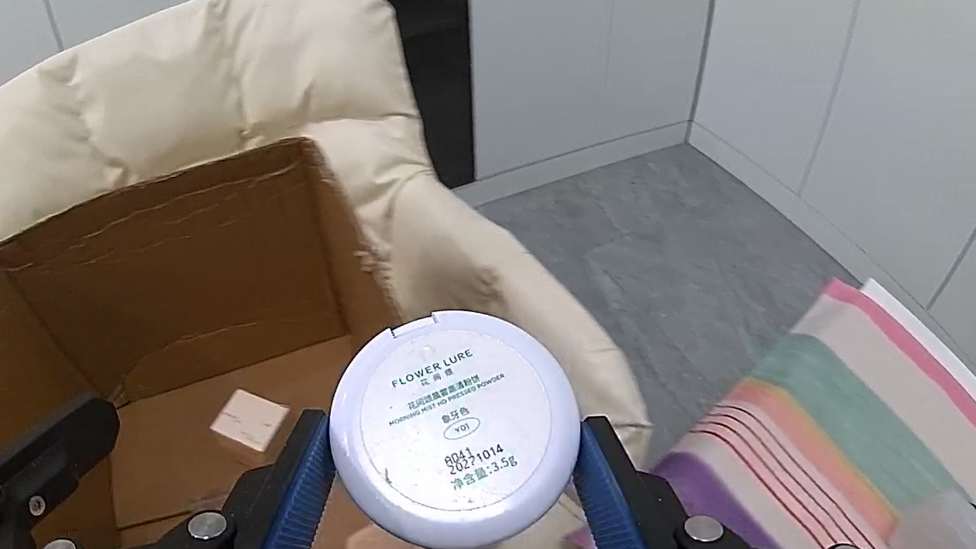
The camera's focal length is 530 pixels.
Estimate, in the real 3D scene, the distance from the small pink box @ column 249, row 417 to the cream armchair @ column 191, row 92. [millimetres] 325 millimetres
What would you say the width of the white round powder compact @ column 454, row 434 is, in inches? 2.2 inches
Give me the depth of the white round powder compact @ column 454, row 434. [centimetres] 11.0 centimetres
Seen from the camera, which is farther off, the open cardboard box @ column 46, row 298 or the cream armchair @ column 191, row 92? The cream armchair
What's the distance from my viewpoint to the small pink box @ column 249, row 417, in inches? 14.8 inches
